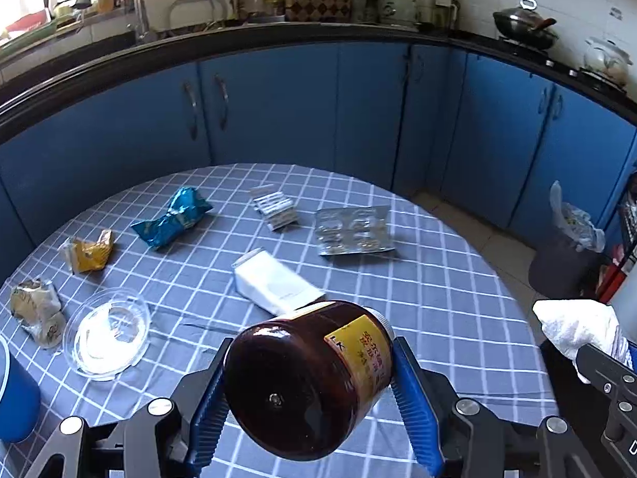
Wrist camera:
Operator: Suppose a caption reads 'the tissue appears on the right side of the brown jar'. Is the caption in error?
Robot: no
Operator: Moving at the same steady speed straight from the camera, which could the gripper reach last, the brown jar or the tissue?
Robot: the tissue
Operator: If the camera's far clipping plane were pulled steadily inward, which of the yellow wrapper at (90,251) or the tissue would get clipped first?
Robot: the yellow wrapper
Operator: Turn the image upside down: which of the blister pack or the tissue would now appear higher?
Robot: the tissue
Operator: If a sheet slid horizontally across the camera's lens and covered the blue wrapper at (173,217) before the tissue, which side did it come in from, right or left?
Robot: left
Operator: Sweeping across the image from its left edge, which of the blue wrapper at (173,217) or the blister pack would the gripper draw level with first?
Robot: the blue wrapper
